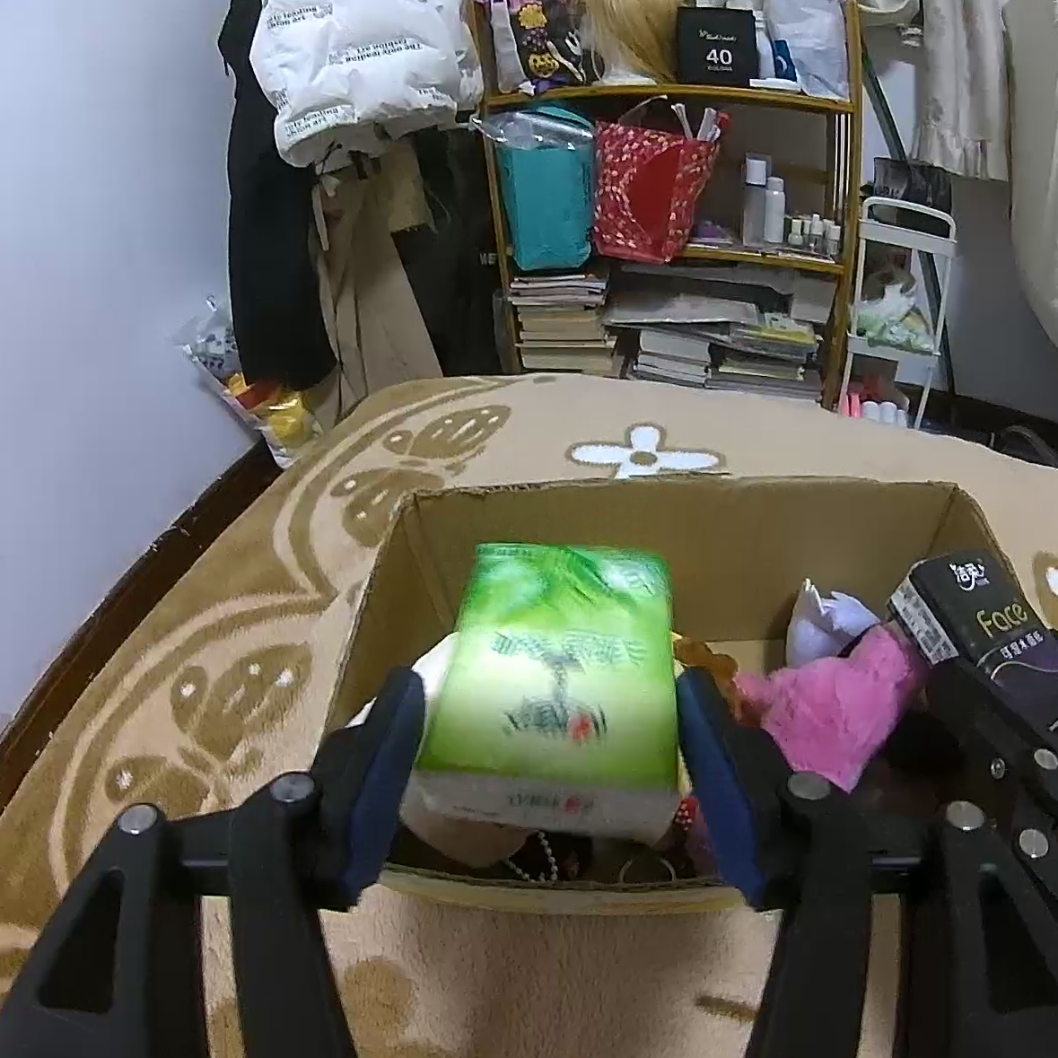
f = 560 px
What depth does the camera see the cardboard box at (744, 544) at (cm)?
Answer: 22.9 centimeters
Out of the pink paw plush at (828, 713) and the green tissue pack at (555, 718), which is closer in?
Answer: the green tissue pack
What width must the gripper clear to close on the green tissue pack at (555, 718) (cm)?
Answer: 4.3 centimeters
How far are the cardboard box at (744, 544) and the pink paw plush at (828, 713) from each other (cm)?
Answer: 9.4 centimeters
